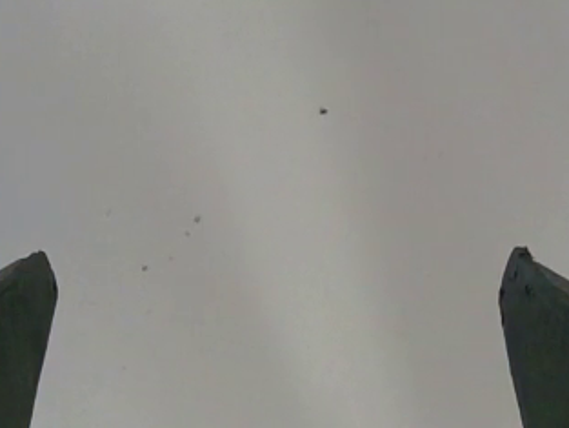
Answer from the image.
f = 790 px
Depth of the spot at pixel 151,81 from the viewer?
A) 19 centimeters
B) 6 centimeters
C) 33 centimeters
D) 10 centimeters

C

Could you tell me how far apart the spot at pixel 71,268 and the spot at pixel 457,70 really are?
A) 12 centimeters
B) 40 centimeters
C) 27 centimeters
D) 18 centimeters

D

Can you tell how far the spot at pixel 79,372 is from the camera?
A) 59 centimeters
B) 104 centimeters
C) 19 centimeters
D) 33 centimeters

D

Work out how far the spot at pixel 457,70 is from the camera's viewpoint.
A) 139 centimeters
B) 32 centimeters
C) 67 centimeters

B

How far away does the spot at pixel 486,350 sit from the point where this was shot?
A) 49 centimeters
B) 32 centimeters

B

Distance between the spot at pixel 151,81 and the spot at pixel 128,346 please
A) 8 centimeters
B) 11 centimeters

B

